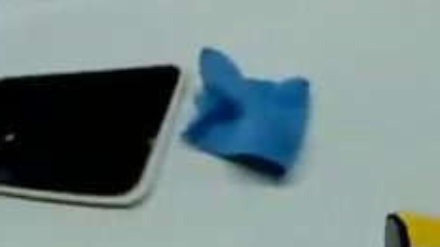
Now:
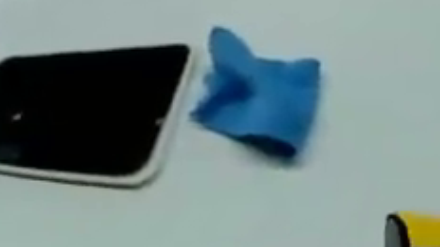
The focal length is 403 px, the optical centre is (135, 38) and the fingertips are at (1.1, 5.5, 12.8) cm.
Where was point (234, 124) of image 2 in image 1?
[224, 144]
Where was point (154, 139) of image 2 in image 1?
[145, 159]
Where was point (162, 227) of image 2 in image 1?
[154, 245]
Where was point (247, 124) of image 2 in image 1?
[237, 144]
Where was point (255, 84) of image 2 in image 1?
[244, 104]
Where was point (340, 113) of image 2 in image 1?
[329, 131]
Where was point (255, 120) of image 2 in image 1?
[244, 140]
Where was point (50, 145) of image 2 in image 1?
[42, 165]
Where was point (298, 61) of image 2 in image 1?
[287, 81]
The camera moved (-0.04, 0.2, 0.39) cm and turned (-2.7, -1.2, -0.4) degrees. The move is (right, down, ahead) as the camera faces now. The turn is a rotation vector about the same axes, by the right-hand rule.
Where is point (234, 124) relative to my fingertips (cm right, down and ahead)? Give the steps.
In image 1: (224, 144)
Lens distortion: small
Corrected for the turn = (224, 144) rotated by (2.7, 1.2, 0.4) degrees = (231, 125)
Shift in x = 231 - 234 = -3 px, too small to triangulate
Depth by eye ≈ 25.5 cm
Right of the camera ≈ 6.5 cm
Down from the camera ≈ 5.7 cm
Offset = (right, down, depth) - fingertips = (6.5, 5.7, 25.5) - (1.1, 5.5, 12.8) = (5.4, 0.2, 12.7) cm
Would the fingertips close on that exact spot? no
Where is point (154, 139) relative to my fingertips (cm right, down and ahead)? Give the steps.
In image 1: (145, 159)
Lens distortion: small
Corrected for the turn = (145, 159) rotated by (2.7, 1.2, 0.4) degrees = (153, 139)
Shift in x = 153 - 154 = -1 px, too small to triangulate
Depth by eye ≈ 26.5 cm
Right of the camera ≈ 1.3 cm
Down from the camera ≈ 6.8 cm
Offset = (right, down, depth) - fingertips = (1.3, 6.8, 26.5) - (1.1, 5.5, 12.8) = (0.2, 1.3, 13.7) cm
Would the fingertips close on that exact spot? no
